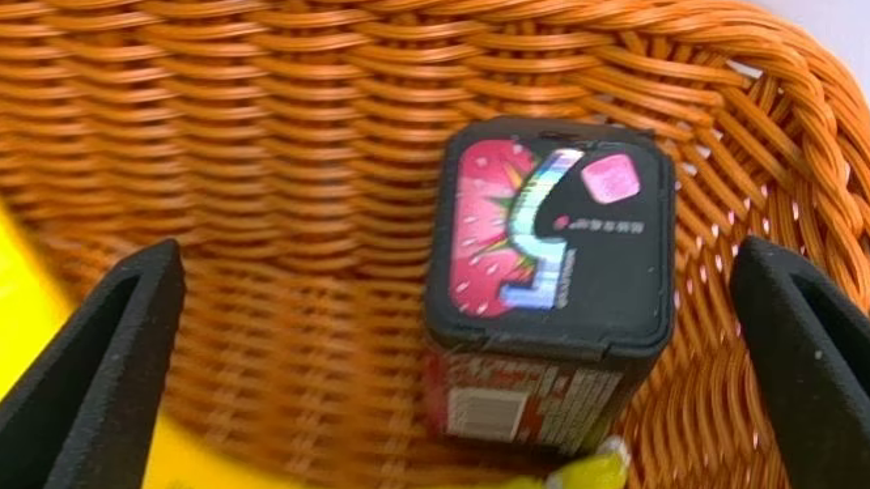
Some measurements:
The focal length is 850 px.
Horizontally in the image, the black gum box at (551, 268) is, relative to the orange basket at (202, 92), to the right.
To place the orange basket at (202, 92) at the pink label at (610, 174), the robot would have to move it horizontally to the right in the image.
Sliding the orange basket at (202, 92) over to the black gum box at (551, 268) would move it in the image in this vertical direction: down.
